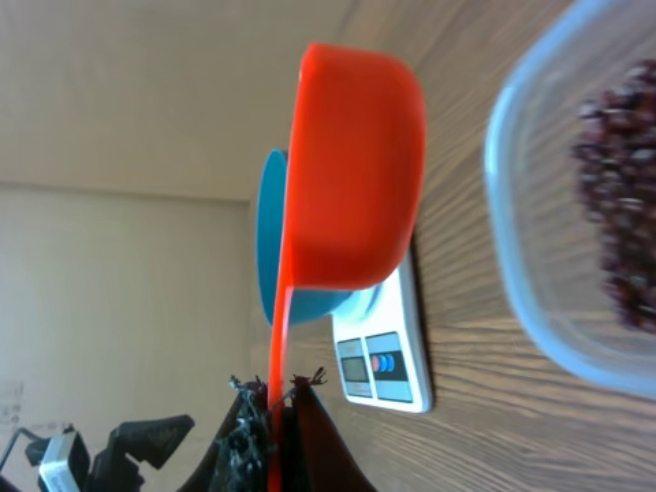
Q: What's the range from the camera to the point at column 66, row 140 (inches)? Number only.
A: 31.2
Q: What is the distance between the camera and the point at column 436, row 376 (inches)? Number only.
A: 13.4
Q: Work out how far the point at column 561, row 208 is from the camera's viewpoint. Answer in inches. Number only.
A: 7.9
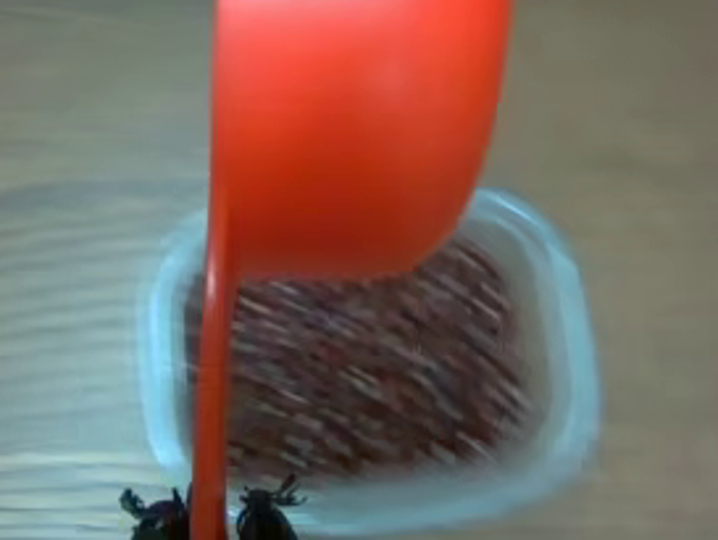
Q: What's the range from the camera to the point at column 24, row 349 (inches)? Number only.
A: 14.0
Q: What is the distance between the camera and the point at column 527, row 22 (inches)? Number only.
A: 16.6
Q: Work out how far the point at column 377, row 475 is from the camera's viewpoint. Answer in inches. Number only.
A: 13.2
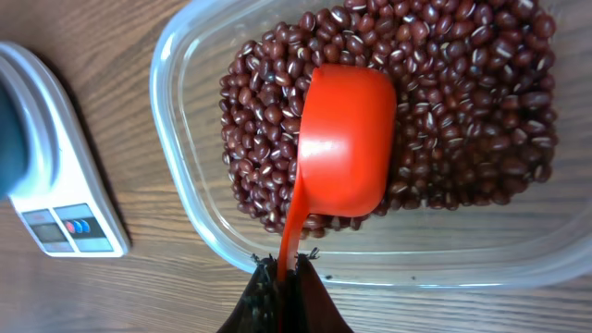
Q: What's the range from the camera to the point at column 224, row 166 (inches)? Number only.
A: 8.6
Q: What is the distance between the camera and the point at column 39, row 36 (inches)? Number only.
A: 10.6
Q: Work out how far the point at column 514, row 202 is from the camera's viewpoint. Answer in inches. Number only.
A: 5.7
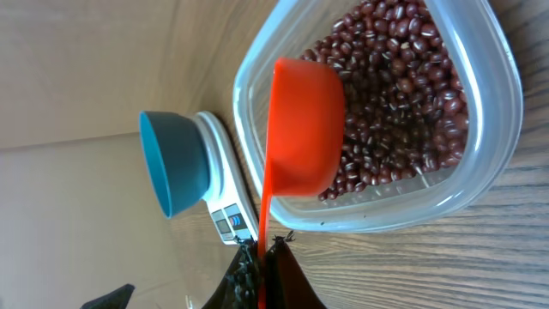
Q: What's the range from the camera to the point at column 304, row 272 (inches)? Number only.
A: 12.4
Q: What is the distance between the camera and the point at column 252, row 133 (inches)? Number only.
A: 8.1
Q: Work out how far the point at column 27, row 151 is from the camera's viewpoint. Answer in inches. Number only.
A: 37.7
